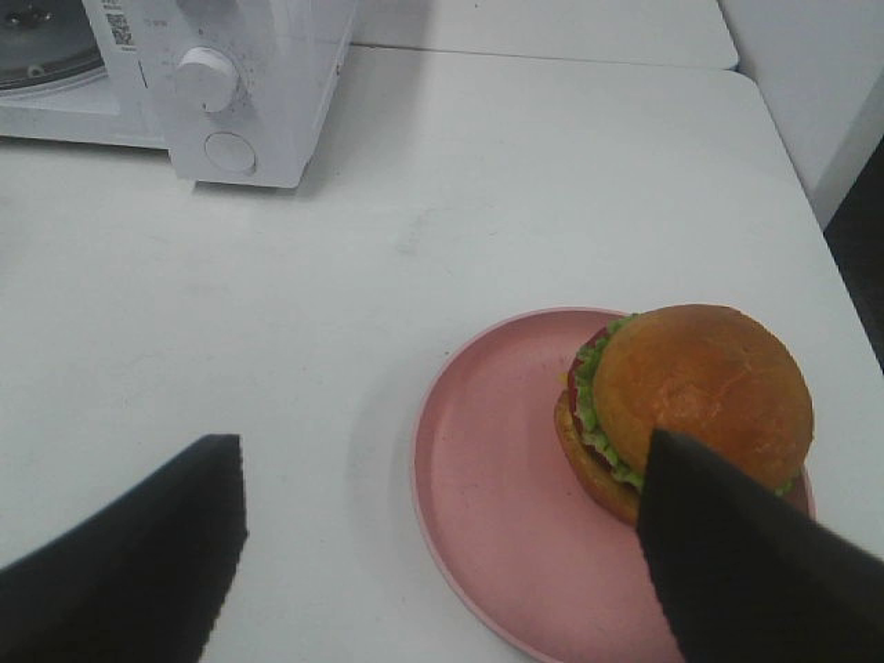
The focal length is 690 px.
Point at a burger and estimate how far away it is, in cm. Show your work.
Location: (691, 392)
Edges: (560, 434), (806, 384)
Apparent size = sqrt((806 - 560)^2 + (434 - 384)^2) = 251 px
Physical size: about 12.0 cm
Distance = focal length * physical size / apparent size = 690 * 12.0 / 251 = 33.0 cm
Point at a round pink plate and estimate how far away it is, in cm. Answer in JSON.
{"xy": [491, 484], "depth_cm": 37.8}
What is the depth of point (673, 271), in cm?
50.3
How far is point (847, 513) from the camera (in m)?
0.383
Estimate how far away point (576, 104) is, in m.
0.643
